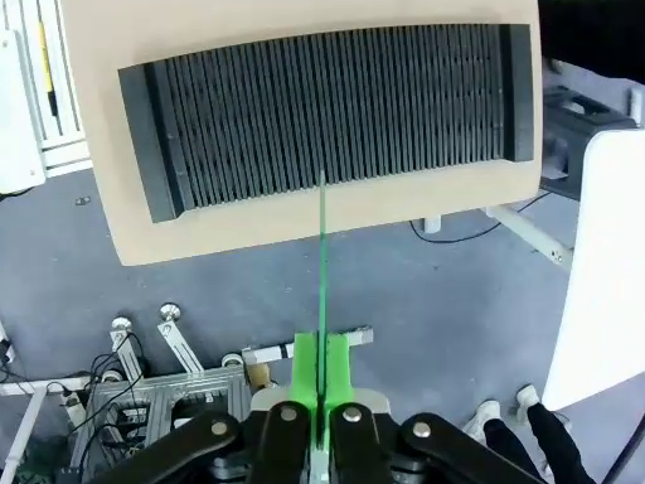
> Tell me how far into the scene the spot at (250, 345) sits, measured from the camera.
1.71m
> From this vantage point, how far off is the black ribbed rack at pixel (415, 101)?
0.51m
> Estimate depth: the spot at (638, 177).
0.66m
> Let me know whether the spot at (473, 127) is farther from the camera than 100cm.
No
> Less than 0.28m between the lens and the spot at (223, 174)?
No
